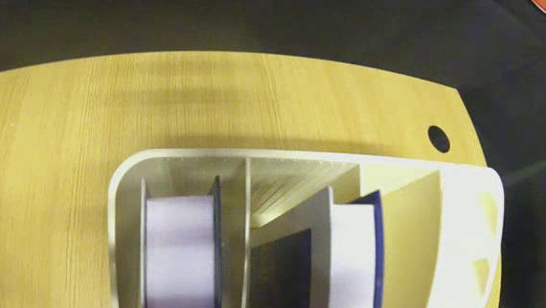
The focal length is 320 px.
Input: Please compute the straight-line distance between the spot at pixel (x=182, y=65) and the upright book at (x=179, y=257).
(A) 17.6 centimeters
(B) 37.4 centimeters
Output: B
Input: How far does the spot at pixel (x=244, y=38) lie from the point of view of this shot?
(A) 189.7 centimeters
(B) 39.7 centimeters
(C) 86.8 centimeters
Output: B
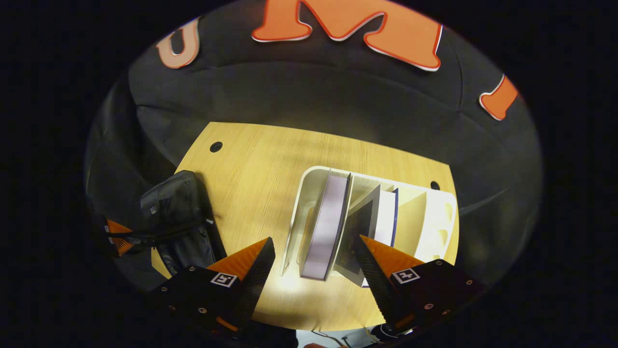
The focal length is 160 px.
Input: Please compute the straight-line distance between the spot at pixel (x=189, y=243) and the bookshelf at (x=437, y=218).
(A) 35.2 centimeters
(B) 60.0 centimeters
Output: B
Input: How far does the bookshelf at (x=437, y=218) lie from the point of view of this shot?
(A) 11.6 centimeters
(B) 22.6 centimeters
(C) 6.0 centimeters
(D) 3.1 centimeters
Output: B
